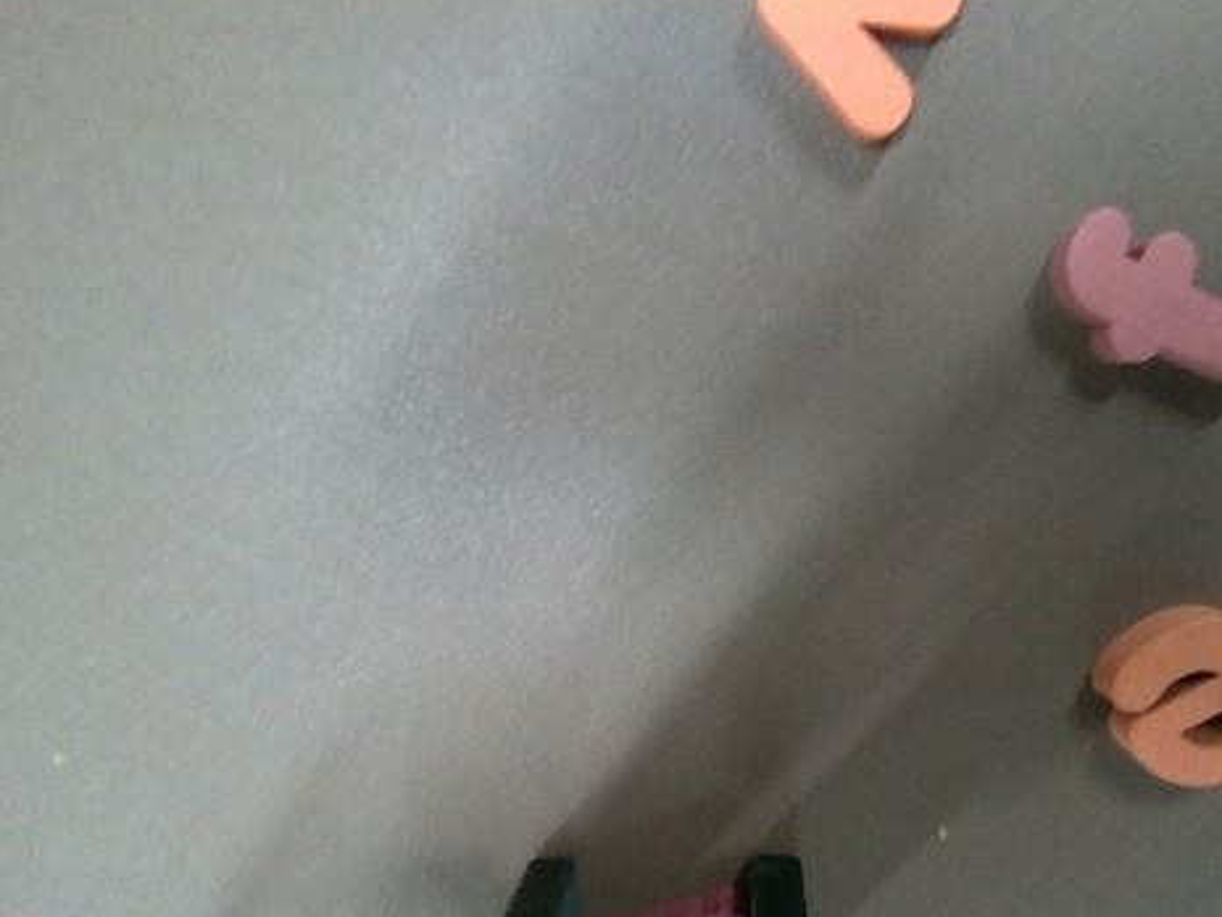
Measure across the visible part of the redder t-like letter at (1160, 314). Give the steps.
Actual size ~ 1.5 cm
Edges: (1113, 365), (1194, 279)
Size in pixels = sqrt((1194 - 1113)**2 + (365 - 279)**2) = 118 px
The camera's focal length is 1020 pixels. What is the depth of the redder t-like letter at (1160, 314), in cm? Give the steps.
Distance = focal length * actual size / size in pixels = 1020 * 1.5 / 118 = 13.0 cm
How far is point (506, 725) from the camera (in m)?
0.151
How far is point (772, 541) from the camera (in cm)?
14.7
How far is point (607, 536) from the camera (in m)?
0.146
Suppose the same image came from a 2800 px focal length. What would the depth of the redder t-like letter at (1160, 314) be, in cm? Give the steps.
Distance = focal length * actual size / size in pixels = 2800 * 1.5 / 118 = 35.6 cm
